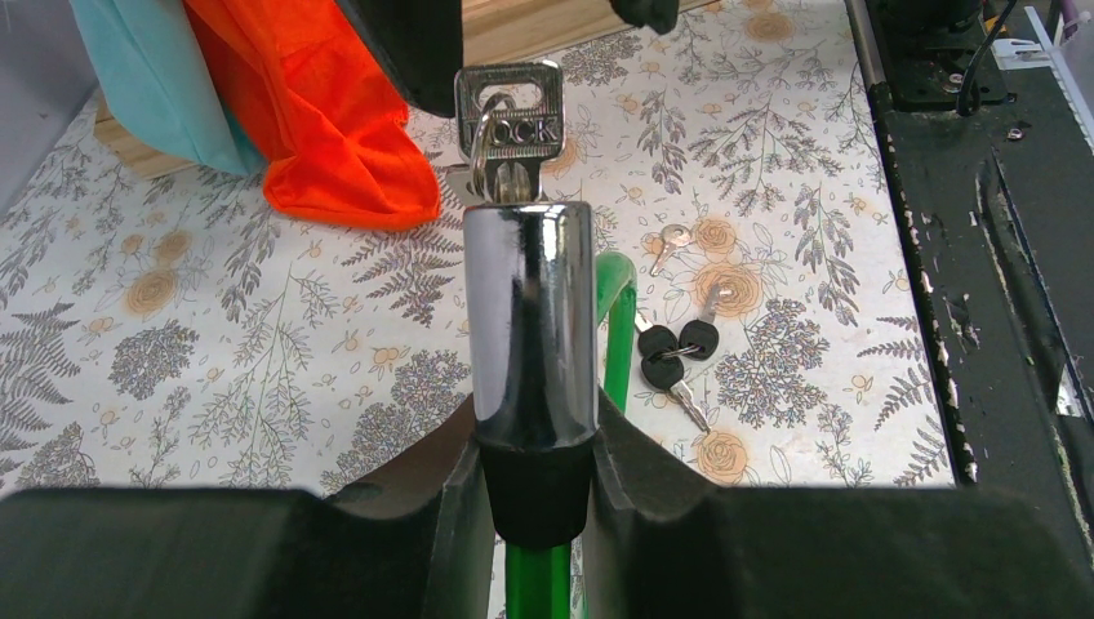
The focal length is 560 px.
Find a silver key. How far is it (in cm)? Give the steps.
Location: (681, 392)
Opposite edges: (676, 385), (710, 428)
Apparent size = √((710 - 676)² + (428 - 385)²) = 55 px
True size ≈ 3.1 cm
Depth = focal length × true size / apparent size = 560 × 3.1 / 55 = 31.6 cm
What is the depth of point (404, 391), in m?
0.343
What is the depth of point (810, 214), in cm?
36.6
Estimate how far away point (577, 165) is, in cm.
41.4
